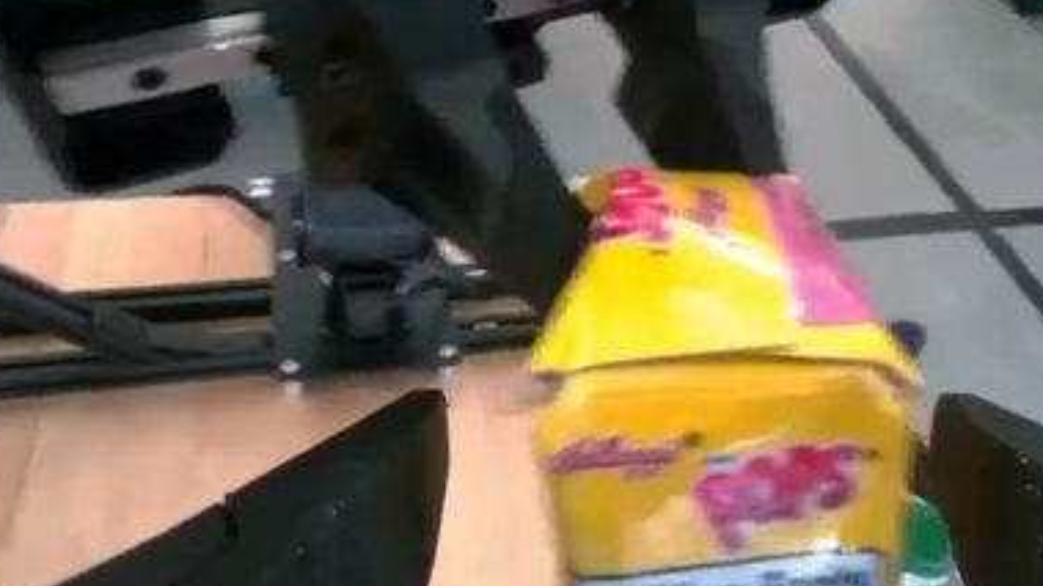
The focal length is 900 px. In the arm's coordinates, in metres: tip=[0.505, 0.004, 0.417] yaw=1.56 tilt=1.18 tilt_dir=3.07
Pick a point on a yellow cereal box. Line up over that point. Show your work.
Yellow cereal box: at (719, 364)
Spot straight below the gripper: (701, 432)
Gap right in the image ~ -0.003 m
Gap up in the image ~ -0.006 m (as if seen from straight overhead; perspective puts the point's pixel above the landing spot)
Image right, in the arm's axes = (cos(yaw), sin(yaw)) = (cos(1.56), sin(1.56)) = (0.011, 1.000)
Image up, in the arm's axes = (-sin(yaw), cos(yaw)) = (-1.000, 0.011)
Move = gap right * image right + gap up * image up = -0.003 * (0.011, 1.000) + (-0.006) * (-1.000, 0.011) = (0.006, -0.003) m
Goal = tip + move = (0.505, 0.004) + (0.006, -0.003) = (0.511, 0.001) m
Length of the move = sqrt(0.006**2 + (-0.003)**2) = 0.007 m
Lined up already (within 0.02 m)? 0.007 < 0.02, so yes
